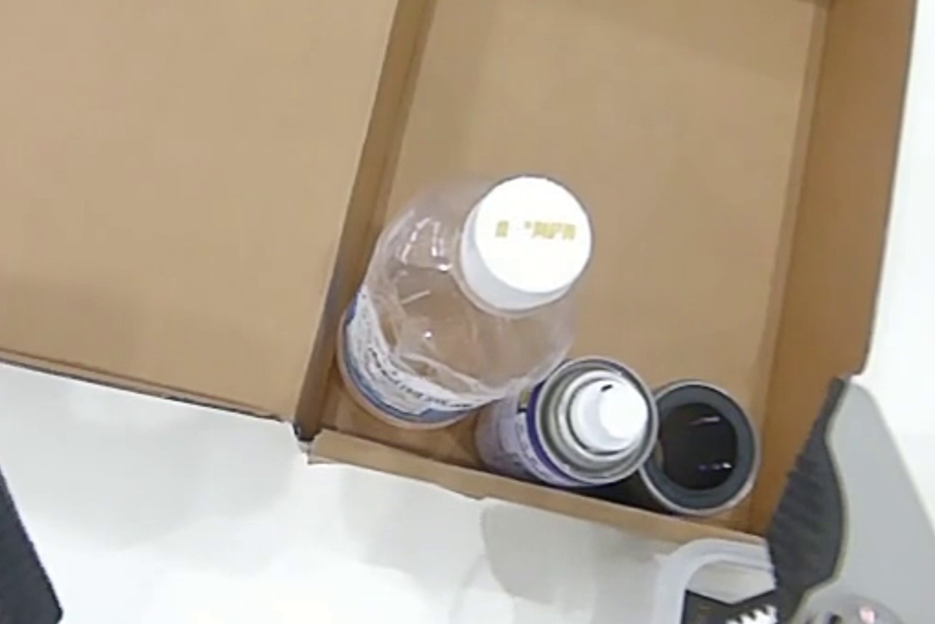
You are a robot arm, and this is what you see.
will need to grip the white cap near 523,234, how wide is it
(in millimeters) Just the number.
31

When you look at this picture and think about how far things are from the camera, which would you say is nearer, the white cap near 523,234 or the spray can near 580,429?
white cap

